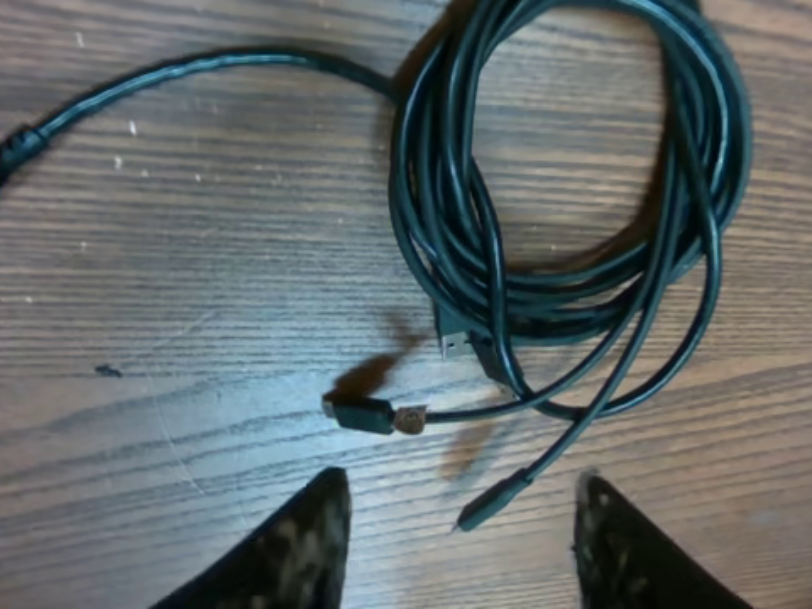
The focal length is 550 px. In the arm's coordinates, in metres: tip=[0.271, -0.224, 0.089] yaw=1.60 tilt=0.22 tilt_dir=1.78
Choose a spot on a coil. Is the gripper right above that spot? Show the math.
Coil: at (579, 188)
Where the gripper would land: (404, 289)
Gap right in the picture ≈ 0.058 m
Gap up in the picture ≈ 0.032 m
Picture right, in the arm's axes = (cos(yaw), sin(yaw)) = (cos(1.60), sin(1.60)) = (-0.029, 1.000)
Picture up, in the arm's axes = (-sin(yaw), cos(yaw)) = (-1.000, -0.029)
Move = gap right × picture right + gap up × picture up = 0.058 × (-0.029, 1.000) + 0.032 × (-1.000, -0.029) = (-0.034, 0.057) m
Target = tip + move = (0.271, -0.224) + (-0.034, 0.057) = (0.237, -0.167) m
Distance to move = √((-0.034)² + 0.057²) = 0.066 m
Lined up (within 0.02 m)? 0.066 ≥ 0.02, so no
